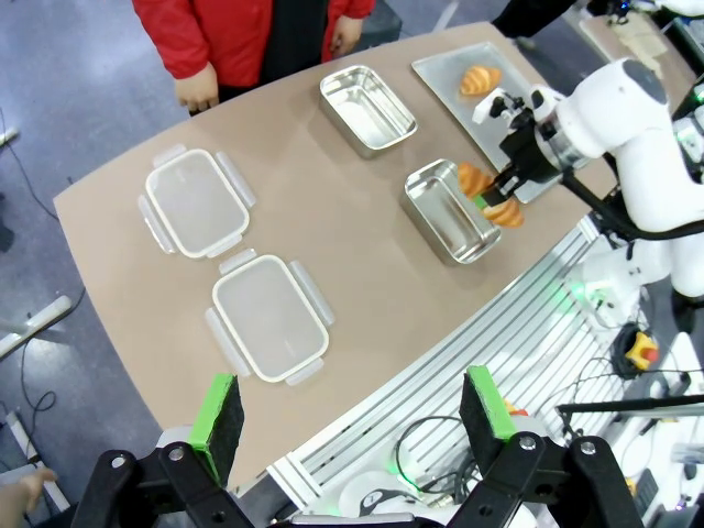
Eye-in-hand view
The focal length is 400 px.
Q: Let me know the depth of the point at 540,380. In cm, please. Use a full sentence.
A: The point at 540,380 lies at roughly 85.9 cm from the camera.
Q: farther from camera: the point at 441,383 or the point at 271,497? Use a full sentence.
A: For the point at 441,383 versus the point at 271,497, the deeper object is the point at 271,497.
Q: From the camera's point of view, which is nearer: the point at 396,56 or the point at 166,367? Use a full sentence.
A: The point at 396,56 and the point at 166,367 differ in depth, and the closer of them is the point at 166,367.
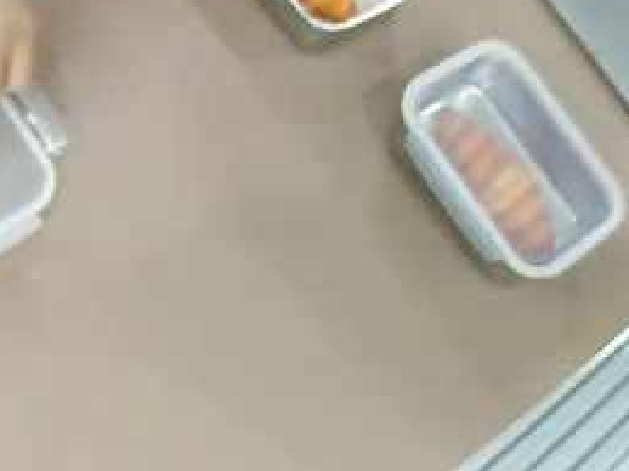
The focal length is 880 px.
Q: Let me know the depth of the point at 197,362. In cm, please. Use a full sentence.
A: The point at 197,362 lies at roughly 63.9 cm from the camera.
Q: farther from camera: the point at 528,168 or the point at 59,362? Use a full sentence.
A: For the point at 528,168 versus the point at 59,362, the deeper object is the point at 528,168.
